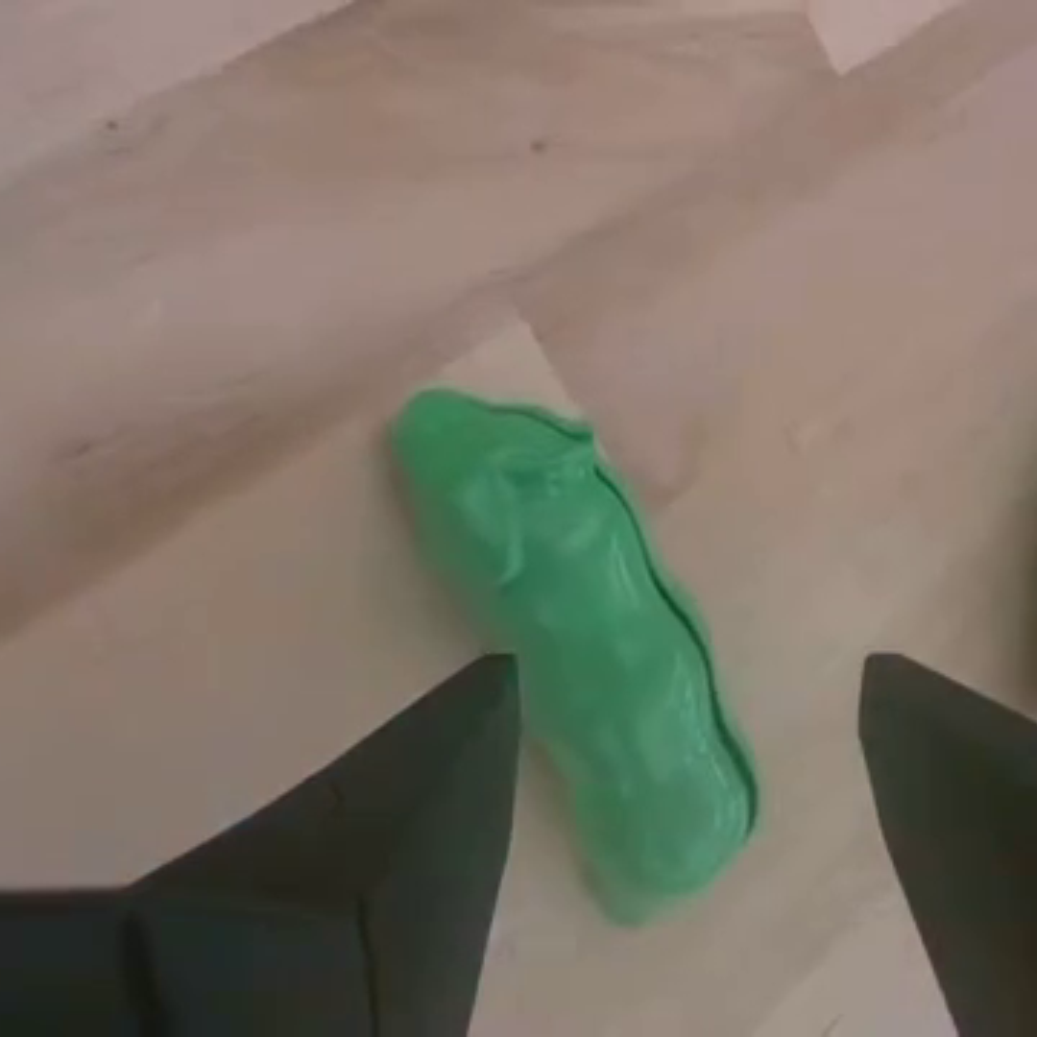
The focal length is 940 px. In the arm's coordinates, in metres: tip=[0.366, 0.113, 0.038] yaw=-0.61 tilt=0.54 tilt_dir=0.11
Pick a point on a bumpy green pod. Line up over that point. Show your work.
Bumpy green pod: pixel (577, 669)
Going straight down, the gripper lands at: (604, 650)
Error right in the picture ≈ -0.003 m
Error up in the picture ≈ -0.002 m
Picture right, in the arm's axes = (cos(yaw), sin(yaw)) = (cos(-0.61), sin(-0.61)) = (0.820, -0.573)
Picture up, in the arm's axes = (-sin(yaw), cos(yaw)) = (0.573, 0.820)
Move = error right * picture right + error up * picture up = -0.003 * (0.820, -0.573) + (-0.002) * (0.573, 0.820) = (-0.004, 0.000) m
New position = tip + move = (0.366, 0.113) + (-0.004, 0.000) = (0.362, 0.113) m
Length of the move = sqrt((-0.004)^2 + 0.000^2) = 0.004 m
Lined up before moving (within 0.02 m)? 0.004 < 0.02, so yes
